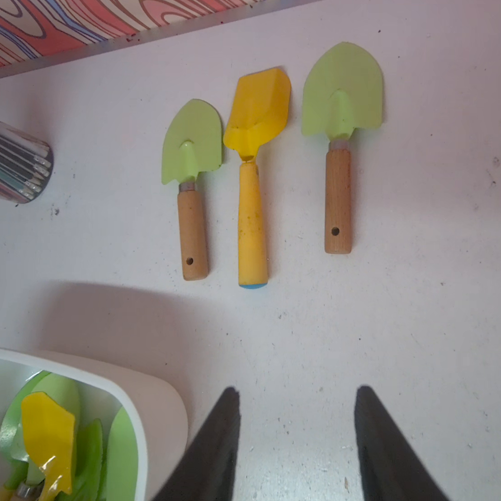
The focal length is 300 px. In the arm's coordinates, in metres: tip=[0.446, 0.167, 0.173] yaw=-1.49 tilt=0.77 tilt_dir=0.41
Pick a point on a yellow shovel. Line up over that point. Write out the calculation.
Yellow shovel: at (260, 106)
Going straight down, the gripper lands at: (355, 352)
Error right in the picture: about -0.077 m
Error up in the picture: about 0.203 m
Picture right, in the arm's axes = (cos(yaw), sin(yaw)) = (cos(-1.49), sin(-1.49)) = (0.081, -0.997)
Picture up, in the arm's axes = (-sin(yaw), cos(yaw)) = (0.997, 0.081)
Move = error right * picture right + error up * picture up = -0.077 * (0.081, -0.997) + 0.203 * (0.997, 0.081) = (0.196, 0.093) m
Goal = tip + move = (0.446, 0.167) + (0.196, 0.093) = (0.642, 0.260) m
Length of the move = sqrt(0.196^2 + 0.093^2) = 0.217 m
Already lined up (within 0.02 m)? 0.217 >= 0.02, so no
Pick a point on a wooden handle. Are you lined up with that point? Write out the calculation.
Wooden handle: at (338, 159)
Going straight down, the gripper lands at: (355, 352)
Error right in the picture: about -0.005 m
Error up in the picture: about 0.143 m
Picture right, in the arm's axes = (cos(yaw), sin(yaw)) = (cos(-1.49), sin(-1.49)) = (0.081, -0.997)
Picture up, in the arm's axes = (-sin(yaw), cos(yaw)) = (0.997, 0.081)
Move = error right * picture right + error up * picture up = -0.005 * (0.081, -0.997) + 0.143 * (0.997, 0.081) = (0.142, 0.017) m
Goal = tip + move = (0.446, 0.167) + (0.142, 0.017) = (0.588, 0.184) m
Length of the move = sqrt(0.142^2 + 0.017^2) = 0.143 m
Lined up (within 0.02 m)? 0.143 >= 0.02, so no
